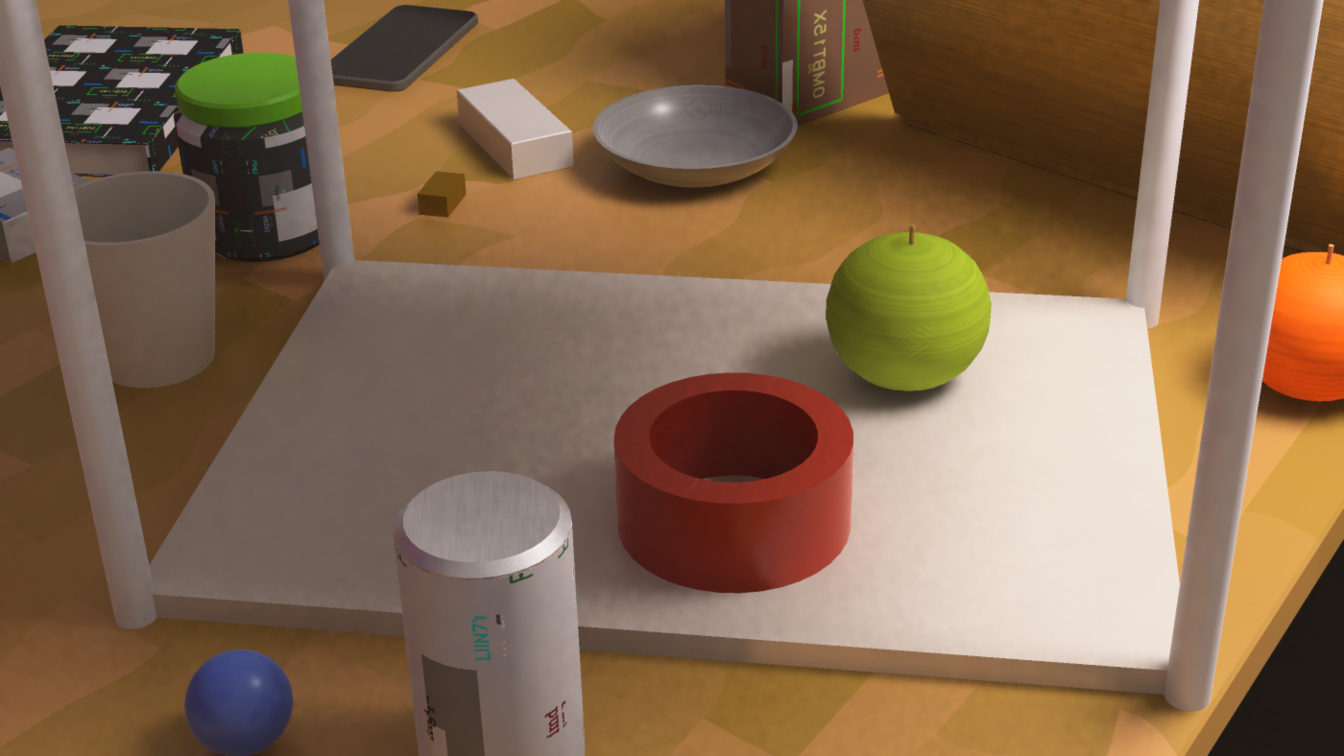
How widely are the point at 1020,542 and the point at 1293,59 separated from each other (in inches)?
11.67

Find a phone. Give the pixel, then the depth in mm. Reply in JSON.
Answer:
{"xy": [400, 47], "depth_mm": 1422}

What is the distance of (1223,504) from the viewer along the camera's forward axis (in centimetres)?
74.6

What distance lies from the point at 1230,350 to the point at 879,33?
22.83 inches

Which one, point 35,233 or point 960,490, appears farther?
point 960,490

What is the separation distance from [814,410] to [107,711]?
335 millimetres

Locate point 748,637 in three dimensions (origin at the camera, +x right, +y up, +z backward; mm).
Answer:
(32, -110, -826)

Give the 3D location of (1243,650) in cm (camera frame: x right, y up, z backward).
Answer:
(24.5, -11.7, -83.2)

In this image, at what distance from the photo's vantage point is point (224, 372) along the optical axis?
3.437 feet

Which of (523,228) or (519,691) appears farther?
(523,228)

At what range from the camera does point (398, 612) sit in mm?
846

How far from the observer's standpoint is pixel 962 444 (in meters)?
0.949

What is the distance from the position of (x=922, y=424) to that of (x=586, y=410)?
169 mm

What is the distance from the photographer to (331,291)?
3.597ft

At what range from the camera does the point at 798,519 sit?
0.841m

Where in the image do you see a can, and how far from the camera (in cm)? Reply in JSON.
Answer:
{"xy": [491, 618], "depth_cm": 70.2}

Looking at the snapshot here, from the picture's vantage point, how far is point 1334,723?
1.701 meters

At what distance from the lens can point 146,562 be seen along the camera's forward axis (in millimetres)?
852
